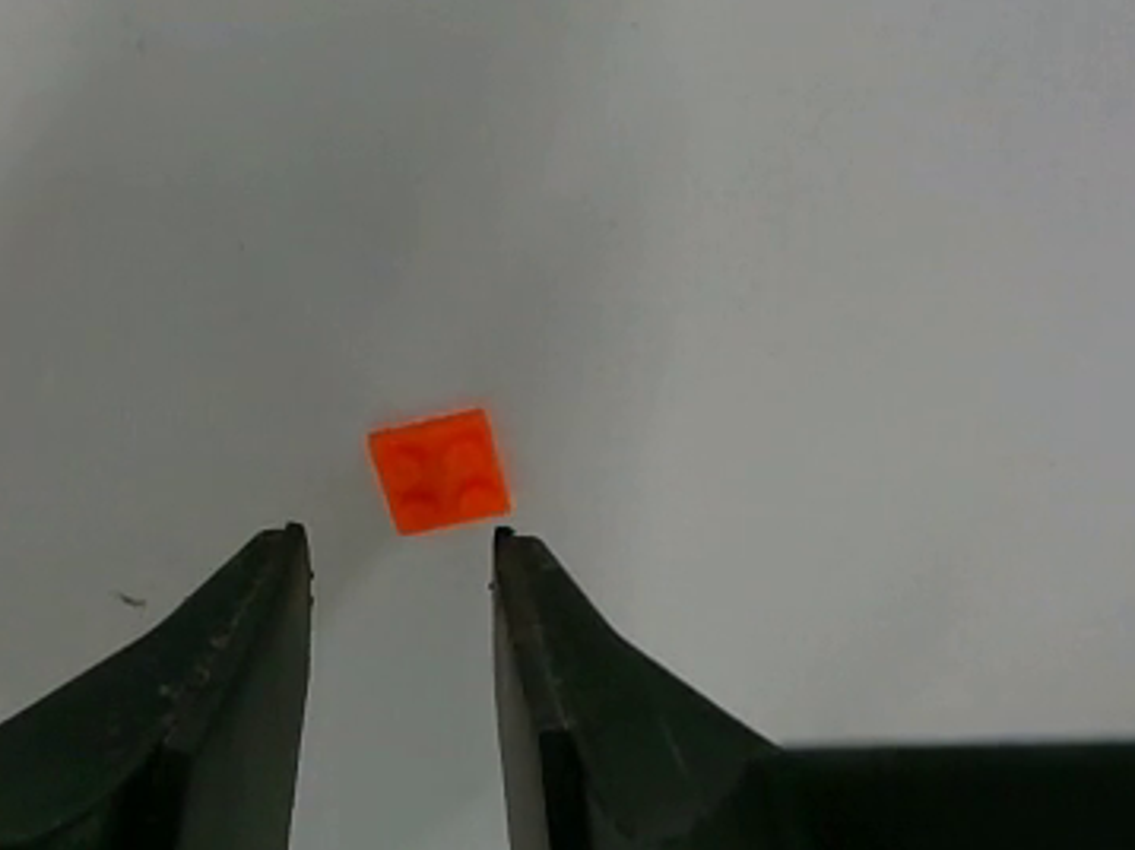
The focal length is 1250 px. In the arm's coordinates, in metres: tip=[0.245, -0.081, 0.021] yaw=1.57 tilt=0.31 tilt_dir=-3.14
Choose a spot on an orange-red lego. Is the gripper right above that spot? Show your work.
Orange-red lego: at (435, 464)
Going straight down, the gripper lands at: (401, 466)
Error right in the picture ~ 0.005 m
Error up in the picture ~ 0.000 m
Picture right, in the arm's axes = (cos(yaw), sin(yaw)) = (cos(1.57), sin(1.57)) = (0.001, 1.000)
Picture up, in the arm's axes = (-sin(yaw), cos(yaw)) = (-1.000, 0.001)
Move = error right * picture right + error up * picture up = 0.005 * (0.001, 1.000) + 0.000 * (-1.000, 0.001) = (0.000, 0.005) m
Target = tip + move = (0.245, -0.081) + (0.000, 0.005) = (0.245, -0.076) m
Distance to move = sqrt(0.000**2 + 0.005**2) = 0.005 m
Lined up (within 0.02 m)? 0.005 < 0.02, so yes
